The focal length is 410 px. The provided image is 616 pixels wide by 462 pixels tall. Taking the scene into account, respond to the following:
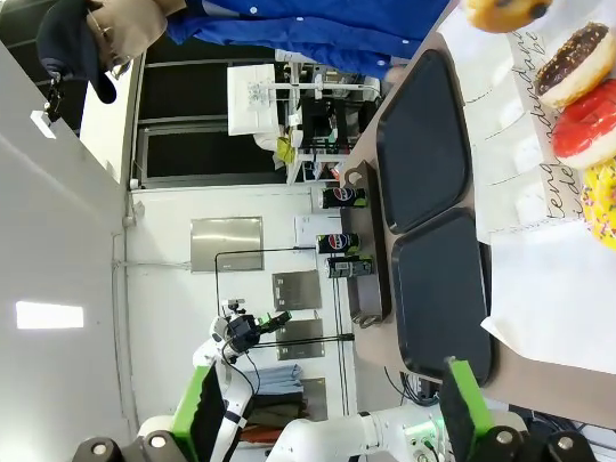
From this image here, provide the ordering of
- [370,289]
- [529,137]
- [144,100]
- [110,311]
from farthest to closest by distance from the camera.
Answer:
[144,100], [110,311], [370,289], [529,137]

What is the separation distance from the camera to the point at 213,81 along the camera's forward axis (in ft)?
13.056

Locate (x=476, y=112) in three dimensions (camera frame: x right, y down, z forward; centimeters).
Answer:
(20.1, -14.5, 45.5)

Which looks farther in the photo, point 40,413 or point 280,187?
point 280,187

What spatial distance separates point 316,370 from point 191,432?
360.7cm

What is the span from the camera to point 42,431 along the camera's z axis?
1.975m

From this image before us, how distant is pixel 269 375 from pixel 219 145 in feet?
7.257

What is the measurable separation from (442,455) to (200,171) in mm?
3479

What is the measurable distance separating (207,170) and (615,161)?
12.678 feet

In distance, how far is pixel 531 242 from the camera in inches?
15.76

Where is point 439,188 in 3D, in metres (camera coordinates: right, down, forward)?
(0.214, -0.070, 0.648)

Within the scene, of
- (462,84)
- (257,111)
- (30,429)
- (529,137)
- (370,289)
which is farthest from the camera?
(257,111)

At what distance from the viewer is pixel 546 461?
77 millimetres

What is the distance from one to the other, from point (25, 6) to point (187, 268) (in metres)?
3.302

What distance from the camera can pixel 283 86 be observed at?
8.839 feet

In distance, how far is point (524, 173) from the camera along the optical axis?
0.361 meters

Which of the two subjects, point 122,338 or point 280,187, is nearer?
point 122,338

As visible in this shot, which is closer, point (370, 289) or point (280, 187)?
point (370, 289)

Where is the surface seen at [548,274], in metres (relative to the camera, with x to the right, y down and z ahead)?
(0.248, 0.042, 0.375)

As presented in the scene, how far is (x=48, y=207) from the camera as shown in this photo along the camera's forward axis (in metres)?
2.463

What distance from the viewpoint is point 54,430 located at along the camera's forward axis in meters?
2.105

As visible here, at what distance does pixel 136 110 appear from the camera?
145.71 inches

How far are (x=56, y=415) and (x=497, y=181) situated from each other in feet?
9.341
